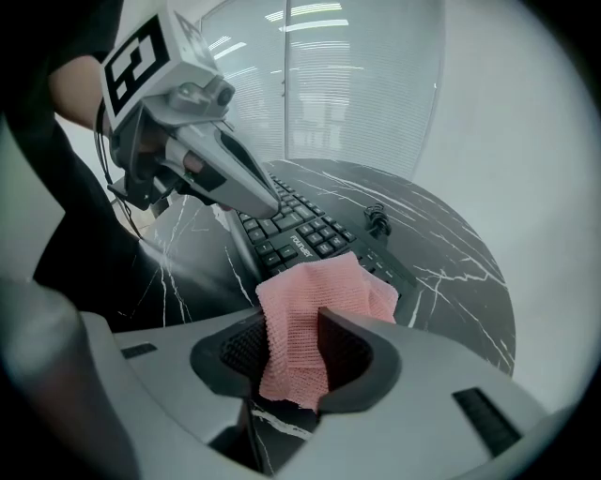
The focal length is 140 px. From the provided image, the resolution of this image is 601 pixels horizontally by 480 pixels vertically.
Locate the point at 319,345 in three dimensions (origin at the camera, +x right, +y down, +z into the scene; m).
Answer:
(0.016, 0.089, 0.100)

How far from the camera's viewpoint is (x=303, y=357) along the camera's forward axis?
93mm

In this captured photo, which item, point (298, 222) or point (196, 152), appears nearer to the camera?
point (196, 152)

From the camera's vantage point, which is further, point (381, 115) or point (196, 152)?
point (381, 115)

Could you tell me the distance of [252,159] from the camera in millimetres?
126

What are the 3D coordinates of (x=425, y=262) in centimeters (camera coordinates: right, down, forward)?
(18.4, 3.7, 16.8)

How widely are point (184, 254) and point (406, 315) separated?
0.290 meters

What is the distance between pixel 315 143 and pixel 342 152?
0.236m

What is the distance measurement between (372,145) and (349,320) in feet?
3.871

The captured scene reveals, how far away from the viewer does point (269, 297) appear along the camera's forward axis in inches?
4.29

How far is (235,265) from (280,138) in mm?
1326

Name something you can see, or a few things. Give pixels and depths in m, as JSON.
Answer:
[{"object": "pink cloth", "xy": [305, 300], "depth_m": 0.117}]

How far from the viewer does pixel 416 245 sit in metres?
0.194

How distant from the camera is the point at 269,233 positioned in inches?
6.98

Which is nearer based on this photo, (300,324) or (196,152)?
(196,152)

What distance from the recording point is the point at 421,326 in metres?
0.106

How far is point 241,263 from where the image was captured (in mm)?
166

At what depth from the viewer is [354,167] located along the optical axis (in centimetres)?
46.9
